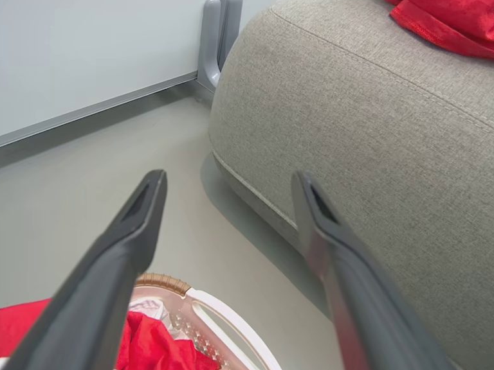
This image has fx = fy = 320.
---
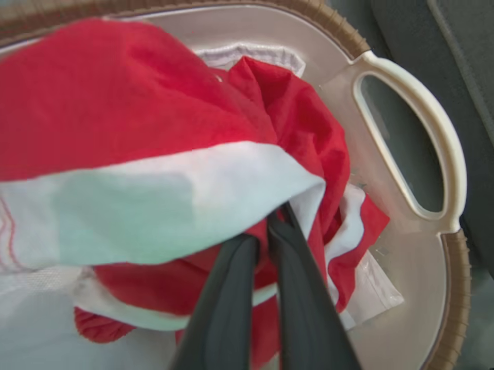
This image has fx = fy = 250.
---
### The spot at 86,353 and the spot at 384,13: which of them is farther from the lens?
the spot at 384,13

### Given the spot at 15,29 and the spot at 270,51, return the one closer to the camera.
the spot at 15,29

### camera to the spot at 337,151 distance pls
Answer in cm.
about 13.4cm

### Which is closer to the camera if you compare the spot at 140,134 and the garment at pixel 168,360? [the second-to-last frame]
the garment at pixel 168,360

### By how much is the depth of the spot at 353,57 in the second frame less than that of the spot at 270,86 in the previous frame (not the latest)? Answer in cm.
20.8cm

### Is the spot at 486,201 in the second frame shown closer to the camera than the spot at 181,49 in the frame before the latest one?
yep

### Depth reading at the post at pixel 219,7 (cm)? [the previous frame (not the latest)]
about 59.3cm

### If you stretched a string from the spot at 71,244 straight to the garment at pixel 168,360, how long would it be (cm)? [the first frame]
about 26.7cm

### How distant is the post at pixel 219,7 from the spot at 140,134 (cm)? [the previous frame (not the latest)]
about 29.9cm

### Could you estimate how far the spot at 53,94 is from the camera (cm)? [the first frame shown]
about 46.3cm

